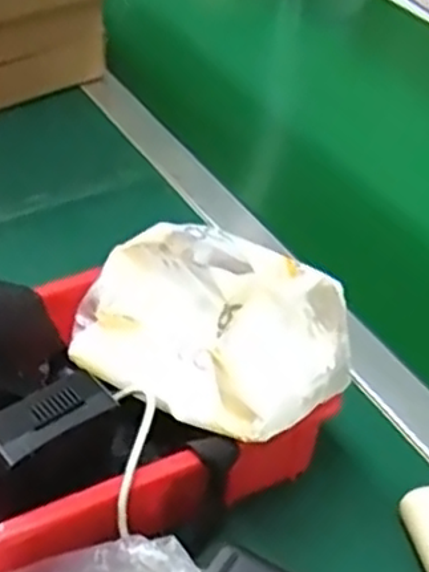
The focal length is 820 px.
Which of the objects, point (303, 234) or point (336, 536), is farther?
point (303, 234)

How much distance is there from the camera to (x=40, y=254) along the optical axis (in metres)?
0.745

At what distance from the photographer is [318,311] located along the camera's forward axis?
0.457 metres

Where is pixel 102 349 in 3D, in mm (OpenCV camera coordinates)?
(-71, 41, 517)

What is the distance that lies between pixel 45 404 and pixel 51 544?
7.6 cm

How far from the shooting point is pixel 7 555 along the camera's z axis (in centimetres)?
41.9

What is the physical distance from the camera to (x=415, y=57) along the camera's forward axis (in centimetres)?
135.4

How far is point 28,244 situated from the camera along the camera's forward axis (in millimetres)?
735

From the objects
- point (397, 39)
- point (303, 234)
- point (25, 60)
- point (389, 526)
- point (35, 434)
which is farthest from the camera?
point (303, 234)

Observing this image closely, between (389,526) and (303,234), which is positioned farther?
(303,234)

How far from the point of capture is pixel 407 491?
498 millimetres

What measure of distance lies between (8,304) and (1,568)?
0.589 feet

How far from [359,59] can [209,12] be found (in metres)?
0.320

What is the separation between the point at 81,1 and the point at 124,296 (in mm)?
470

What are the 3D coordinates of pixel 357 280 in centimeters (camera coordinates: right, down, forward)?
(25.0, -0.7, 146.6)

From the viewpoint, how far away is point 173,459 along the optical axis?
43.2 centimetres

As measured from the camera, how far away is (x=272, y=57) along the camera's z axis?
1.493 meters

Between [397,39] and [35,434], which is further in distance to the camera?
[397,39]

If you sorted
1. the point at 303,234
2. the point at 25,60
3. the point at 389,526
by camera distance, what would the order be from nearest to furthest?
the point at 389,526
the point at 25,60
the point at 303,234

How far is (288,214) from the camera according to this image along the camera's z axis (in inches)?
60.96

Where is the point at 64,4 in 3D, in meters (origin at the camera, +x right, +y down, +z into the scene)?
(-0.154, -0.286, 0.860)

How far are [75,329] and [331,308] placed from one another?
0.560 feet

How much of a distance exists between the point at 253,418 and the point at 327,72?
1125 mm
